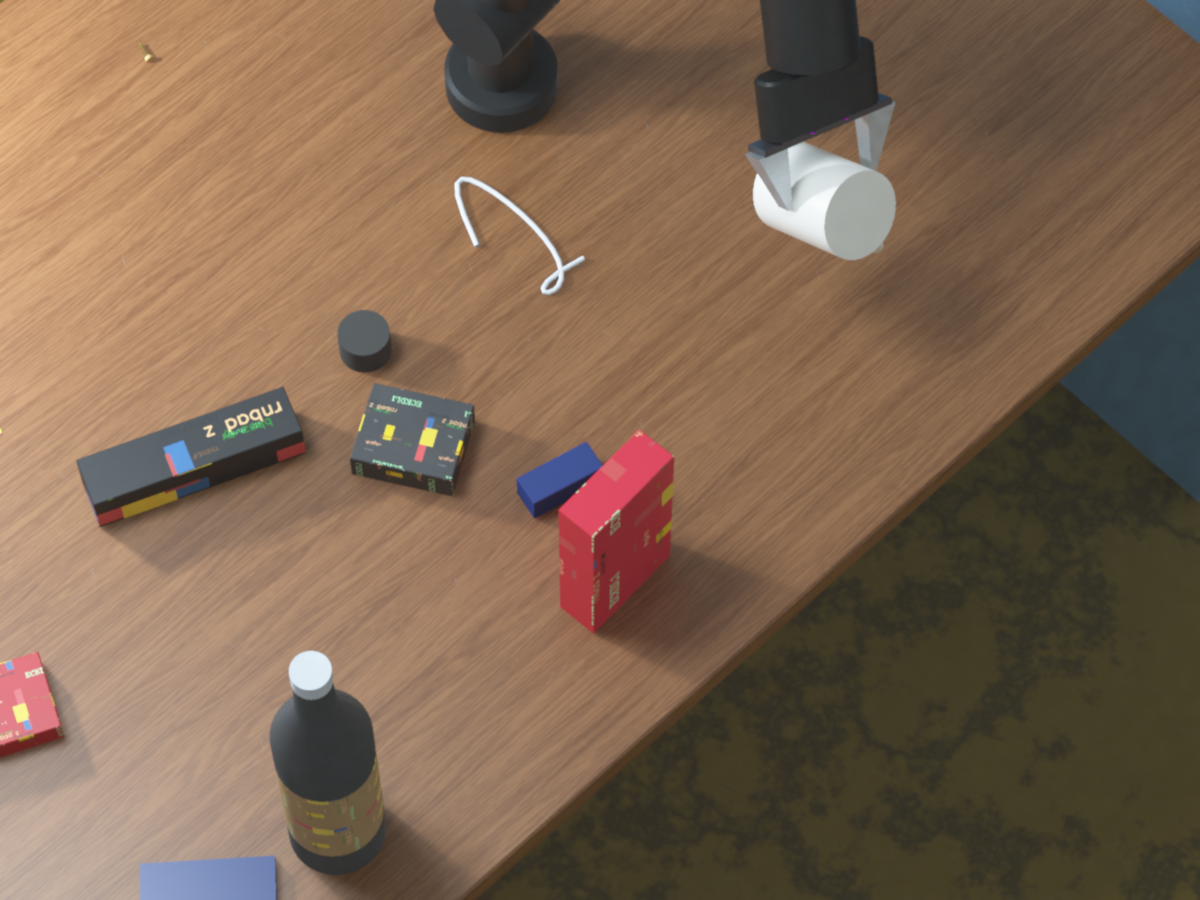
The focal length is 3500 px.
How far is the cap at [364, 341] from me, looking through this camera? -> around 2.90 metres
Could you estimate how far the bottle at [327, 771] is from the camera? -> around 2.54 metres
What's the camera's distance to the box at [412, 439]? -> around 2.85 metres
does the surface at [364, 834] sit further than 5 metres away from the lens
(Y/N) -> N
Is the surface at [115, 401] more than 5.6 metres from where the picture was taken? (Y/N) -> N
